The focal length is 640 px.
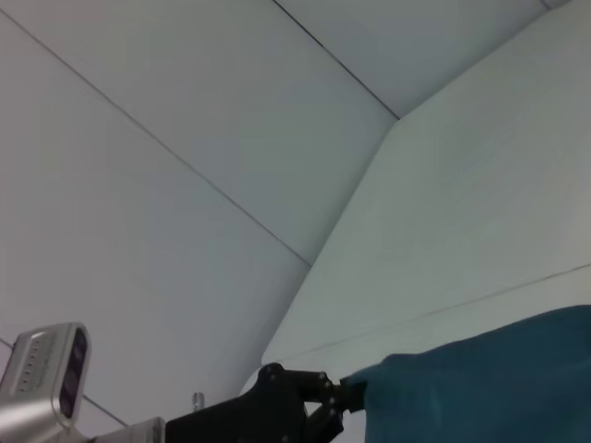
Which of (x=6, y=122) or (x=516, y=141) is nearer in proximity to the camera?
(x=516, y=141)

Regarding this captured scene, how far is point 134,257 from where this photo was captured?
0.987 metres

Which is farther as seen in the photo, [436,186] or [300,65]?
[300,65]

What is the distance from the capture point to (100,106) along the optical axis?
3.321 feet

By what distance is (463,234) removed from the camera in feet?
2.304

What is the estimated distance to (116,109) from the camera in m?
1.022

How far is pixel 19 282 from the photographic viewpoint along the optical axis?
907mm

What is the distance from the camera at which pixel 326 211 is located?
3.836 ft

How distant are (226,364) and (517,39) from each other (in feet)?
2.256

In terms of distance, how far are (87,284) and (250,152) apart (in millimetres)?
354

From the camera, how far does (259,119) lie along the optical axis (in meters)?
1.141

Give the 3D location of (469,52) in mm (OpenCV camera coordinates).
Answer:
(296, -288, 1088)

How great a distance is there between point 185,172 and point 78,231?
7.65 inches

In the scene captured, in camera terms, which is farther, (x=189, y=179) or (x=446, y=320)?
(x=189, y=179)

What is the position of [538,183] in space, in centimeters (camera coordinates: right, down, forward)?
(24.5, -3.9, 64.1)

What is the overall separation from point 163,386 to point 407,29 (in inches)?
28.20

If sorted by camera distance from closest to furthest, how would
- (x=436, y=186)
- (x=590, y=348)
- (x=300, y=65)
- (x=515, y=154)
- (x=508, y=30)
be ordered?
(x=590, y=348)
(x=515, y=154)
(x=436, y=186)
(x=508, y=30)
(x=300, y=65)

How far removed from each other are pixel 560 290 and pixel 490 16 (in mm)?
657

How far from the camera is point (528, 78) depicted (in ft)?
2.812

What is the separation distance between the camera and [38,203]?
3.083 feet

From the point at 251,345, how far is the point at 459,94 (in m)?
0.538

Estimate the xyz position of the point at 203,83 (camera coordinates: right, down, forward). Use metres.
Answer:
(-0.158, -0.236, 1.104)

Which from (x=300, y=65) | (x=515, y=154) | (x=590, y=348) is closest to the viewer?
(x=590, y=348)
